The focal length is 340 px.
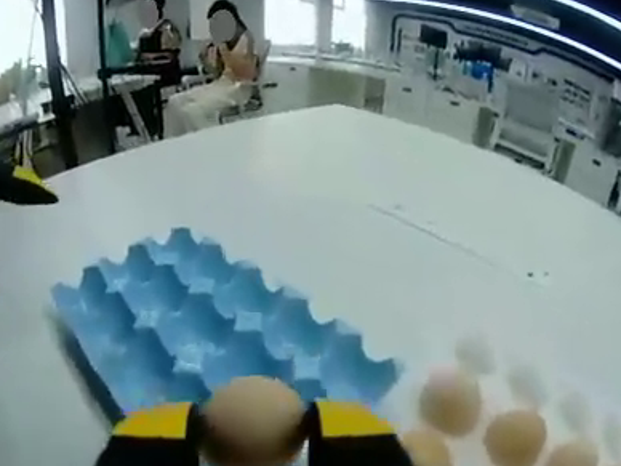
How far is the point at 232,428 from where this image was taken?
0.311ft

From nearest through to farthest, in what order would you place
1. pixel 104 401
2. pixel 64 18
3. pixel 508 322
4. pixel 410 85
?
pixel 104 401 → pixel 508 322 → pixel 410 85 → pixel 64 18

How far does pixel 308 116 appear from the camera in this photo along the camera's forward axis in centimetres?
90.9

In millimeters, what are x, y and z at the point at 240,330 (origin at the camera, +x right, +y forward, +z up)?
(-43, 202, -61)

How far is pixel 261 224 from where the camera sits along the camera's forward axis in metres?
0.386

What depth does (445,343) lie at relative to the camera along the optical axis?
0.724 ft

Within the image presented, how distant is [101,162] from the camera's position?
52.7 centimetres

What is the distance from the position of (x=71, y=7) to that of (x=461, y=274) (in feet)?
15.963

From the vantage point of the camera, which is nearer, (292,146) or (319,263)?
(319,263)

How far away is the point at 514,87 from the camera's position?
6.083ft

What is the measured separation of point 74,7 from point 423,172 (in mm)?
4688

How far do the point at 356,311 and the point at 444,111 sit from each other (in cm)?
245.0

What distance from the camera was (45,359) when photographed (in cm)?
18.6

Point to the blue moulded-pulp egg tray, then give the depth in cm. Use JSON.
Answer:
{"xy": [210, 332], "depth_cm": 21.6}

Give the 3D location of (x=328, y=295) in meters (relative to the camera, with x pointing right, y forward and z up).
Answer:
(0.017, 0.296, -0.055)

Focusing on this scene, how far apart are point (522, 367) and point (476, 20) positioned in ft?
22.999

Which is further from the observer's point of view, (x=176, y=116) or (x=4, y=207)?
(x=176, y=116)

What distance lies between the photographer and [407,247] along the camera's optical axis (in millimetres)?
380

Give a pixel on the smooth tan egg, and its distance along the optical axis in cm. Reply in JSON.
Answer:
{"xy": [252, 426], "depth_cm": 9.5}
